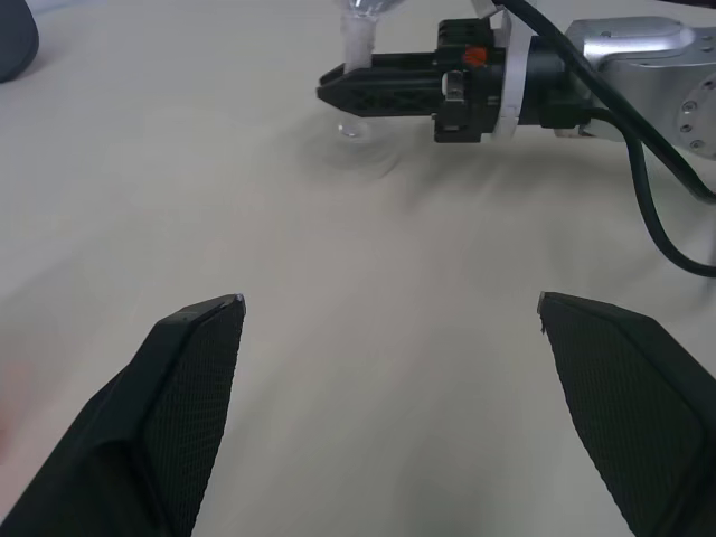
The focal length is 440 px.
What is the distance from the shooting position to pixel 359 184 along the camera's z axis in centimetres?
29.6

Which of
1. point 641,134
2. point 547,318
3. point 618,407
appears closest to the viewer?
point 618,407

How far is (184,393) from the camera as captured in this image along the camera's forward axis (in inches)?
2.68

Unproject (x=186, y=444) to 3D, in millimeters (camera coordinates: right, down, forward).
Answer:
(-27, 27, 69)

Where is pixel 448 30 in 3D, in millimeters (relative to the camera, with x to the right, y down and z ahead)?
(50, -134, 244)

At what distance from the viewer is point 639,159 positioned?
0.232 m

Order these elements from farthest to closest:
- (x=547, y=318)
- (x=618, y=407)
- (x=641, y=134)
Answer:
(x=641, y=134), (x=547, y=318), (x=618, y=407)

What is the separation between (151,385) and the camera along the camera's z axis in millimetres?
62

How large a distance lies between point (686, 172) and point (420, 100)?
146mm

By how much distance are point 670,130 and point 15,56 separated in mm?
501

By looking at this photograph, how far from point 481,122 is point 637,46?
8.4 centimetres

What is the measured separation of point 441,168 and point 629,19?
0.131 metres

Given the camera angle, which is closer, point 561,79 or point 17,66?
point 561,79

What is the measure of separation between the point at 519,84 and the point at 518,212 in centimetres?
8.0

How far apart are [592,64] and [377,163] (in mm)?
140

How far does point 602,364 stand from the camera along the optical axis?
78 mm

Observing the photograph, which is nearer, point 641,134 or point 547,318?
point 547,318

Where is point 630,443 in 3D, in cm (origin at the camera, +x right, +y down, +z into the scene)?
(4.4, 2.8, 7.0)

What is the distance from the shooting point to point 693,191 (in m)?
0.239

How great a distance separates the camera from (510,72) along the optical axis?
22.3cm

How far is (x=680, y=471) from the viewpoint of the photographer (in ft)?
0.198

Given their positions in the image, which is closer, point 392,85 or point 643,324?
point 643,324

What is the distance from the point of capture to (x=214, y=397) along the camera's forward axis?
3.20 inches
